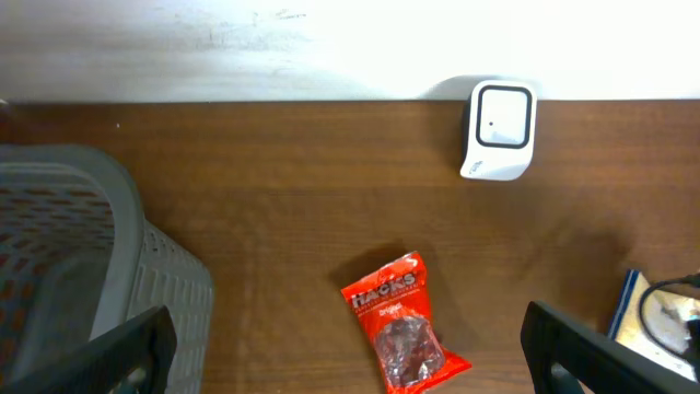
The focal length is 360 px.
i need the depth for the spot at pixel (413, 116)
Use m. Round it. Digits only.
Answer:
0.59
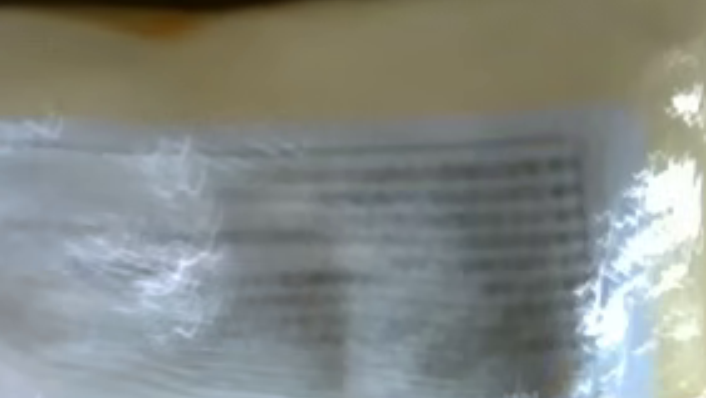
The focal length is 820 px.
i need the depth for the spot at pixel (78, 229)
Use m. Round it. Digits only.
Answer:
0.17
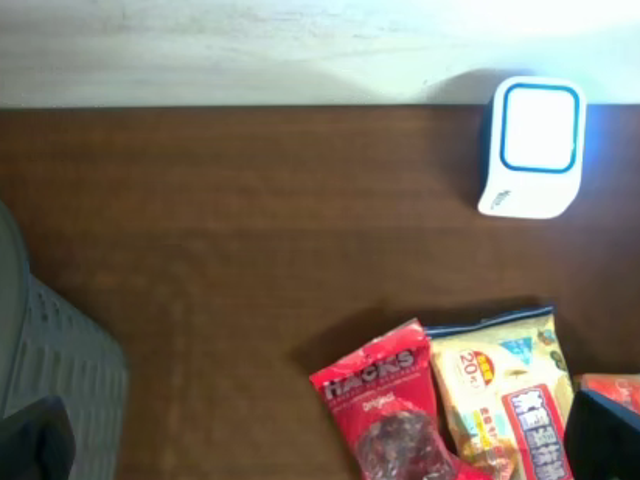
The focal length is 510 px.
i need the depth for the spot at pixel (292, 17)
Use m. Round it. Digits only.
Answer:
0.47
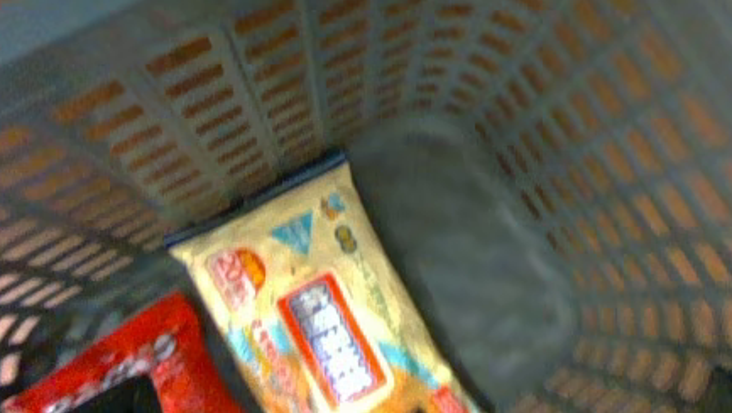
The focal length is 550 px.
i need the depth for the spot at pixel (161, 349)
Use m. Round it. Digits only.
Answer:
0.38
